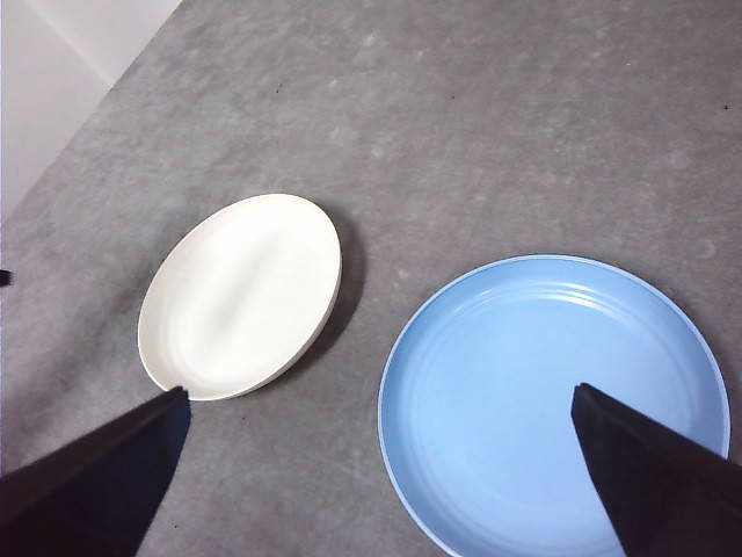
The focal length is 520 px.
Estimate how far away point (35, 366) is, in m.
0.53
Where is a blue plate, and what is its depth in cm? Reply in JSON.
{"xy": [488, 362], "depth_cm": 35.5}
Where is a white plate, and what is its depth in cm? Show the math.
Pixel: (240, 298)
Edge pixels: (156, 382), (325, 213)
Apparent size = √((325 - 156)² + (382 - 213)²) = 239 px
Actual size ≈ 19.6 cm
Depth = focal length · actual size / apparent size = 520 · 19.6 / 239 = 42.6 cm
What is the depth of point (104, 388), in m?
0.48
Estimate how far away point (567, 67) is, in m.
0.47
